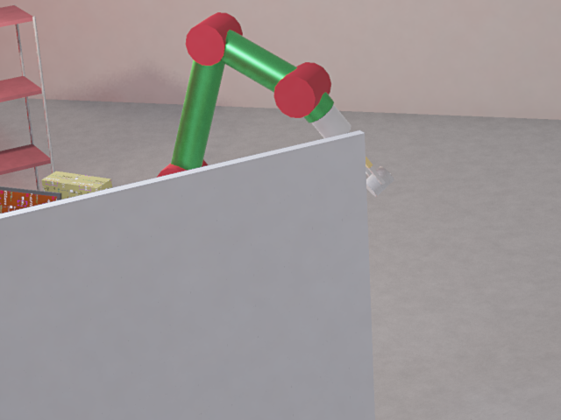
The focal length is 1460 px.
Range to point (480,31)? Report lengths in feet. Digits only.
21.7
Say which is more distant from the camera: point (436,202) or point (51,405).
point (436,202)
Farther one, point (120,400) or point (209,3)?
point (209,3)
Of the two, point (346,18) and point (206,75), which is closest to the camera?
point (206,75)
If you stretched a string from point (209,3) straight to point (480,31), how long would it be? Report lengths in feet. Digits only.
4.3
